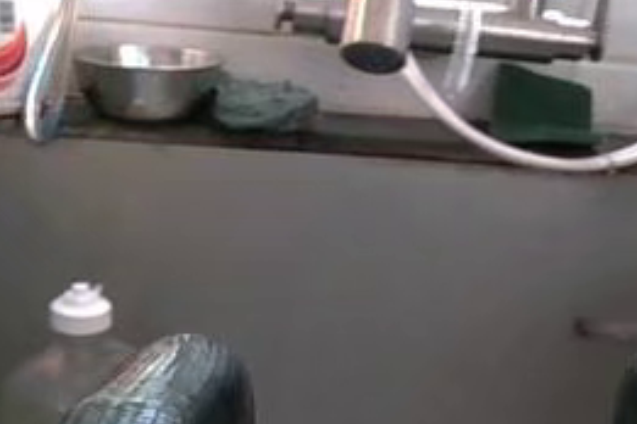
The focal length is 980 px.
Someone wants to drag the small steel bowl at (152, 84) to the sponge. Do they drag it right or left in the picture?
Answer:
right
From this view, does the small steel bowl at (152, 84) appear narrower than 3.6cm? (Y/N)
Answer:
N
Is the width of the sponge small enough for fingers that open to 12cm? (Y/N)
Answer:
Y
